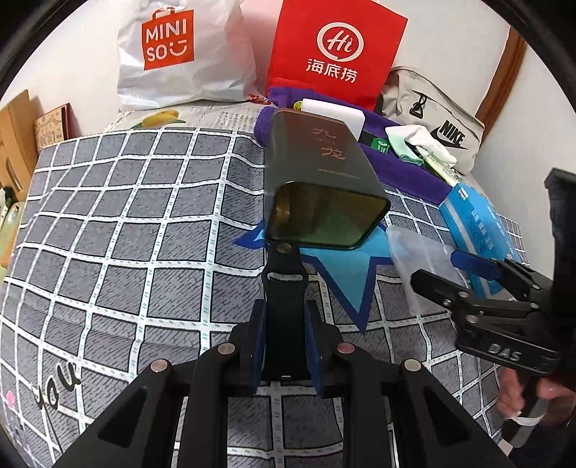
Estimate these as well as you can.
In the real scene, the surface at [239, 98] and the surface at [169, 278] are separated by 0.332 m, point to point.
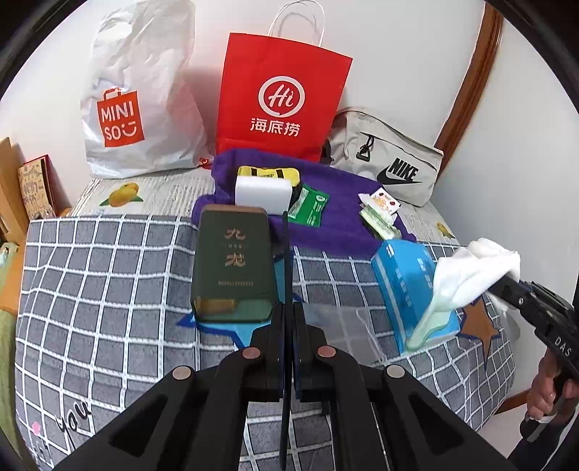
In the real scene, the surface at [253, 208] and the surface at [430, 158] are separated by 0.516 m, point to point.
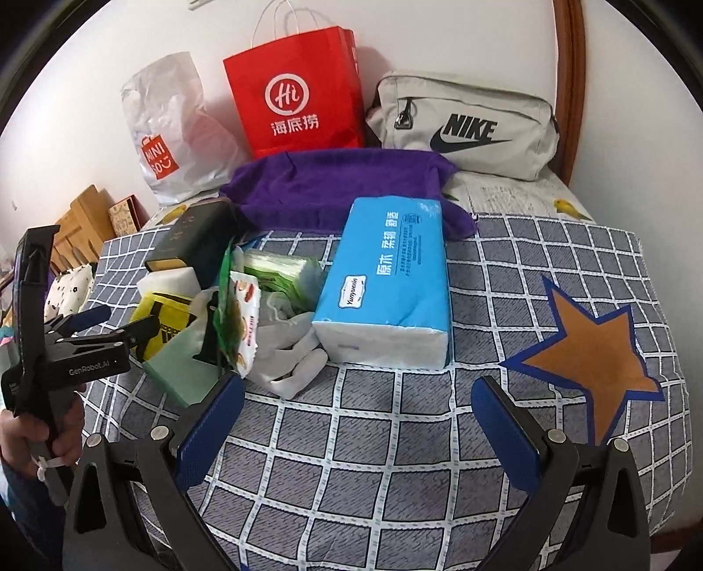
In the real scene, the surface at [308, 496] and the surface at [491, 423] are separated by 0.131 m, point to point.
